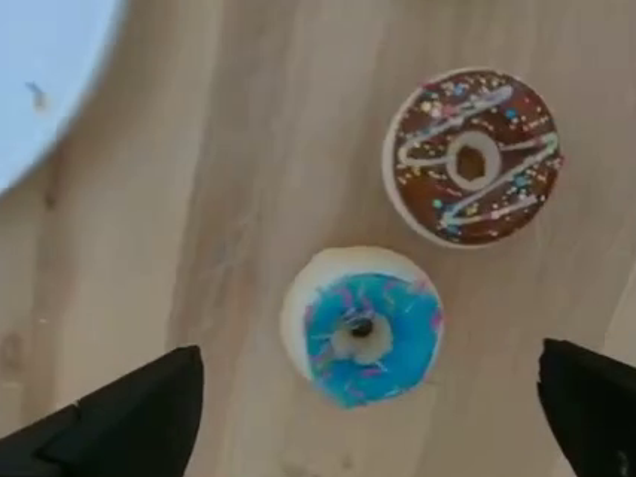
Sweeping the tiny brown donut at (472,155) closer to the tiny blue donut at (361,325): fingers go on which side of the tiny brown donut at (472,155), right or left, in the camera view? right
Tearing strips off a print of this image starting at its top, which of the tiny blue donut at (361,325) or the tiny brown donut at (472,155) is torn away first? the tiny brown donut
Suppose the tiny brown donut at (472,155) gets flicked horizontally so it crosses the whole picture before leaving. Does it go left or right? left
